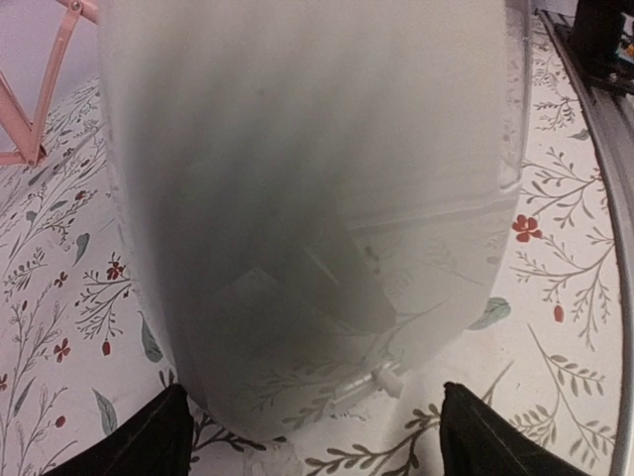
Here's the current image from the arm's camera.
Question: Is the surface at (x=566, y=74) set back farther from the camera than the surface at (x=177, y=449)? Answer yes or no.
Answer: yes

Question: Is the surface at (x=526, y=418) set back farther from the camera than the surface at (x=69, y=103)? Answer yes or no.
Answer: no

Question: Is the surface at (x=576, y=133) set back farther from the camera than the surface at (x=155, y=340)? Answer yes or no.
Answer: yes

Question: Where along the depth axis is the surface at (x=496, y=351), counting from the camera?
Answer: ~11.8 cm

Question: How far apart, point to point, are the surface at (x=69, y=103) and the surface at (x=526, y=418)?
Answer: ~62.5 cm

Question: Give the 3D distance separating the surface at (x=576, y=133) and the surface at (x=177, y=449).
Answer: ~29.6 cm

